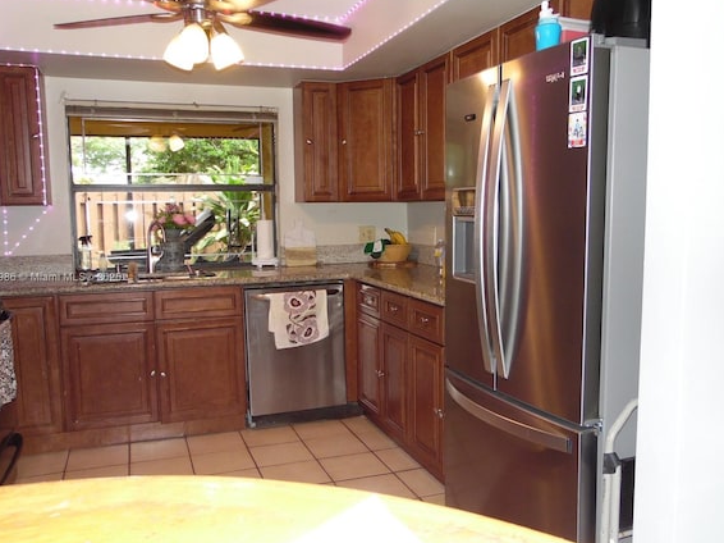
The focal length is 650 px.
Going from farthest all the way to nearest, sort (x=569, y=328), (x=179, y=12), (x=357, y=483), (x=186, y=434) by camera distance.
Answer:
(x=186, y=434)
(x=357, y=483)
(x=179, y=12)
(x=569, y=328)

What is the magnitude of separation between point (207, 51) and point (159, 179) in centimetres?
187

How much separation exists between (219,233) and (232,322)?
2.99 feet

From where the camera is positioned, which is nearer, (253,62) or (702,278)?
(702,278)

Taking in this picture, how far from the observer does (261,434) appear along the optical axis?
3.85 m

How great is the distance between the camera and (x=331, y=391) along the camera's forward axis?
13.3ft

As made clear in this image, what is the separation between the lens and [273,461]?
3437 mm

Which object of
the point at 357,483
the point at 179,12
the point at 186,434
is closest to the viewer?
the point at 179,12

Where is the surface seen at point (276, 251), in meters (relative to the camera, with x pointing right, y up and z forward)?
(-0.60, 0.14, 4.63)

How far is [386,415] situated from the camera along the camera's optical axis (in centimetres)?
365

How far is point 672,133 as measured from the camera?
1398 millimetres

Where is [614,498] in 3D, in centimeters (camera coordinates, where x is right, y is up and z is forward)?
(69, -62, 178)

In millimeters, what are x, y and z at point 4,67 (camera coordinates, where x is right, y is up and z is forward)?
(-2016, 1150, 3717)

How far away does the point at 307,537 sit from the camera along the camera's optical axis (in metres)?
0.94

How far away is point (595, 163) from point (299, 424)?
2.75 metres

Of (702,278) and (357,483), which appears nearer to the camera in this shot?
(702,278)

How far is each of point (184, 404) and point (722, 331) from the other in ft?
10.0

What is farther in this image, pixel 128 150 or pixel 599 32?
pixel 128 150

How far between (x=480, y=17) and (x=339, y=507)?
2440 millimetres

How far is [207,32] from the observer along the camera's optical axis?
104 inches

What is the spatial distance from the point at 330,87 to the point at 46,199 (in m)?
1.87

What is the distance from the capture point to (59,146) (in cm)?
409

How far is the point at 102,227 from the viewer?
14.0 feet
